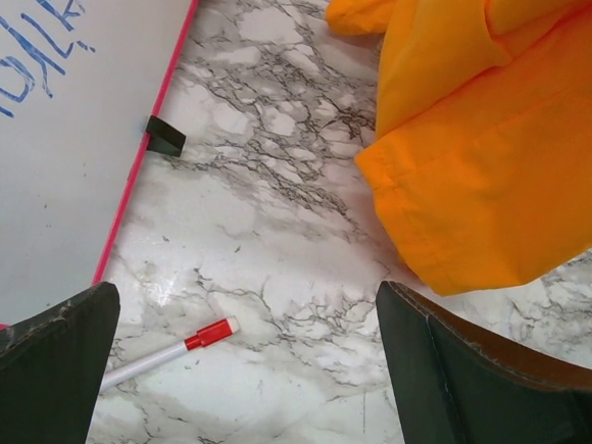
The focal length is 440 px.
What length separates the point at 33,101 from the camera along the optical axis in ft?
0.800

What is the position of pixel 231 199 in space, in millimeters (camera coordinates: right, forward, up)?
(-52, 353, 18)

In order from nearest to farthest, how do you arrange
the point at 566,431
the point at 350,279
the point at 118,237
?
1. the point at 566,431
2. the point at 118,237
3. the point at 350,279

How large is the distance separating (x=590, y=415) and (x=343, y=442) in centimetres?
30.4

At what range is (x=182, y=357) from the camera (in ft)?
1.020

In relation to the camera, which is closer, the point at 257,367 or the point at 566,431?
the point at 566,431

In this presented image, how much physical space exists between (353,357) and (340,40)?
288mm

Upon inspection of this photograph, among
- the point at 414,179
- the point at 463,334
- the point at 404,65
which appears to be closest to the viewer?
the point at 463,334

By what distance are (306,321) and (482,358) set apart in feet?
0.870

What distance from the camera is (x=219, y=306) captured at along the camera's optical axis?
0.328m

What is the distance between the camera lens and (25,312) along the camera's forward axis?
0.247 m

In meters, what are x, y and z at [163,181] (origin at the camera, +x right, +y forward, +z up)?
(-0.104, 0.342, 0.032)

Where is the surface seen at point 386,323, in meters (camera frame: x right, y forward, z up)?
(0.029, 0.141, -0.032)

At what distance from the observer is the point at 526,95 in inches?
9.33

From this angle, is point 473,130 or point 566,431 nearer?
point 566,431

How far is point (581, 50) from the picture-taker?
21.4 centimetres

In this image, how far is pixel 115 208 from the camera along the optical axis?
302mm

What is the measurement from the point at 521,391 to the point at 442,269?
250mm

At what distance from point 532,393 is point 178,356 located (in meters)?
0.277

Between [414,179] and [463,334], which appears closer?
[463,334]

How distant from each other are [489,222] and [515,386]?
0.750 feet

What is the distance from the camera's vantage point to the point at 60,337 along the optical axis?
101mm

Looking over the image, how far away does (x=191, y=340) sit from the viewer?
1.004 feet
